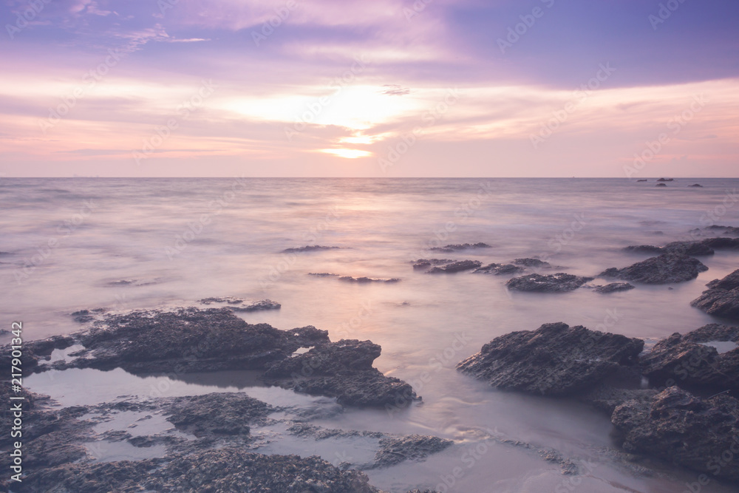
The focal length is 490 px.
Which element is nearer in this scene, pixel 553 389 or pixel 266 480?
pixel 266 480

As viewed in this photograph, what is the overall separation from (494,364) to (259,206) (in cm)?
4200

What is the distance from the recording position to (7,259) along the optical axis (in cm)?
1720

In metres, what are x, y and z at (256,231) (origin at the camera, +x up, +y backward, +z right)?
(0.80, -26.52, -6.13)

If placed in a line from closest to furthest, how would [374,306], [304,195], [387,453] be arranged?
[387,453]
[374,306]
[304,195]

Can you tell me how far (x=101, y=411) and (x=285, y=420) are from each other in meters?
2.25

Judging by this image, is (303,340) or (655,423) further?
(303,340)

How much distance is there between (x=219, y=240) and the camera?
2222 centimetres

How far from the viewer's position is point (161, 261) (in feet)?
54.3

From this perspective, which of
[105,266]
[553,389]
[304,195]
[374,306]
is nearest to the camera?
[553,389]

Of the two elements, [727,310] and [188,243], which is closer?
[727,310]

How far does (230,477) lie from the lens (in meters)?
4.25

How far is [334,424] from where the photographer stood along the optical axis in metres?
5.74

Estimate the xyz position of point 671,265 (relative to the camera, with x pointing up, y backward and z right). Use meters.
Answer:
(-0.50, -12.84, 7.90)

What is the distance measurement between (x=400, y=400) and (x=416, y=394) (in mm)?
354

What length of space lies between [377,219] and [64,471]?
3020 centimetres

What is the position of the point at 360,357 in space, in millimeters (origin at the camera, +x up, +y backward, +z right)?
(-1604, -7105, -134)

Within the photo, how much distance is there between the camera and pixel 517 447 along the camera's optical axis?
536 centimetres

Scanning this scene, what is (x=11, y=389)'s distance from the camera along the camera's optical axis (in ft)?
19.7

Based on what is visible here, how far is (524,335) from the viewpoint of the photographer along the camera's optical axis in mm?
7340

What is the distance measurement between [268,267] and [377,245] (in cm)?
673

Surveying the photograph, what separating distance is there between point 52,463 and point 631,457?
584 centimetres

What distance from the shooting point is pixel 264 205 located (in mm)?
48406
